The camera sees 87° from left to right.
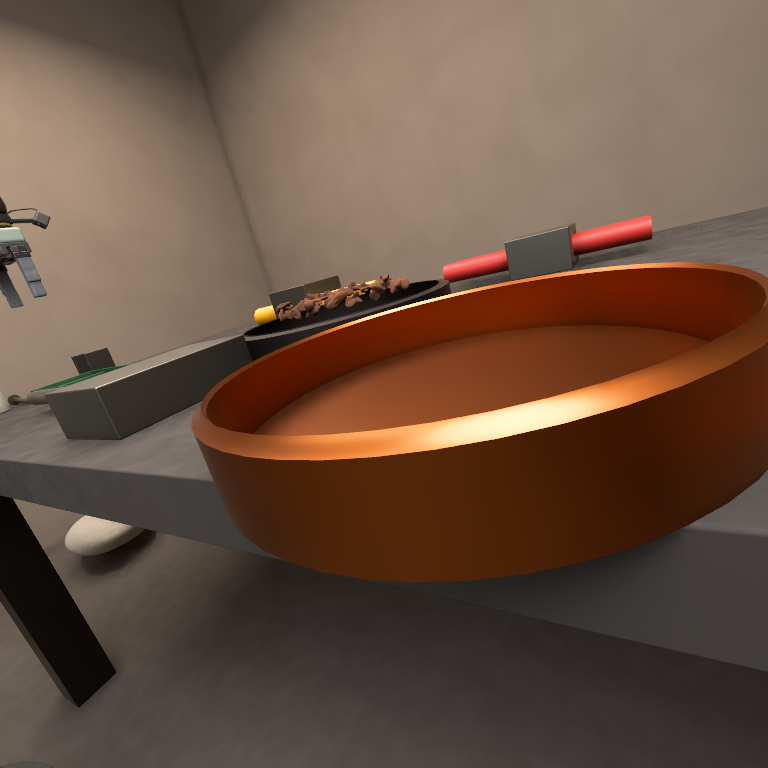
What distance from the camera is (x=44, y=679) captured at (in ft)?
3.876

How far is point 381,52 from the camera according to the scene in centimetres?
221.5

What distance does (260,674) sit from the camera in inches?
40.06

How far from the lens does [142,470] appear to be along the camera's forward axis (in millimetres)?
320

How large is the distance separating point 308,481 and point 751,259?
1.958ft

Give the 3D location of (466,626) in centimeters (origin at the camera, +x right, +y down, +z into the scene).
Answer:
(20.3, 59.8, 99.8)

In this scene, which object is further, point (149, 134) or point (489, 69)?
point (149, 134)

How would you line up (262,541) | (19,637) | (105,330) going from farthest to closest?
1. (105,330)
2. (19,637)
3. (262,541)

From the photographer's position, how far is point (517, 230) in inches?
87.56

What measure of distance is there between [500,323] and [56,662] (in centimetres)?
136.2

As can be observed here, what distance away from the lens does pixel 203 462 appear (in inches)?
11.93

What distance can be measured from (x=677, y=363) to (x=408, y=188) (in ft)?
8.434

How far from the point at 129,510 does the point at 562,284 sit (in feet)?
1.433

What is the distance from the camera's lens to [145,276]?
2.387 meters

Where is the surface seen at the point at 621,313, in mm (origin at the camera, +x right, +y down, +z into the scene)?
(197, -58, 336)

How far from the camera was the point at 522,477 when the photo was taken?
12.2 centimetres

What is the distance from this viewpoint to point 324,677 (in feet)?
3.170

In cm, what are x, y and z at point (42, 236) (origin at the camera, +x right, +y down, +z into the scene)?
(-166.7, -72.0, 197.8)

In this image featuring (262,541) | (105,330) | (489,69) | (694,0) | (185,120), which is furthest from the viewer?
(185,120)

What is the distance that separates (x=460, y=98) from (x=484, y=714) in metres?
2.528

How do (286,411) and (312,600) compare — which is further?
(312,600)

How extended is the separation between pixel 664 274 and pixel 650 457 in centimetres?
22.5

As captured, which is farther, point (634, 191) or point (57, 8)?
point (57, 8)
